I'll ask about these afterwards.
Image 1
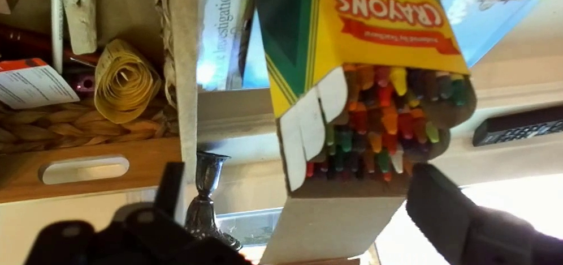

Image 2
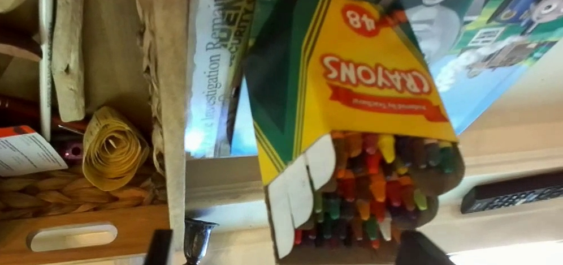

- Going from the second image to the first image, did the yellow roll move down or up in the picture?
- up
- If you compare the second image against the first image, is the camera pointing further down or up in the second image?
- up
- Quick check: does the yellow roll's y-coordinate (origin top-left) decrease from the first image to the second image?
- no
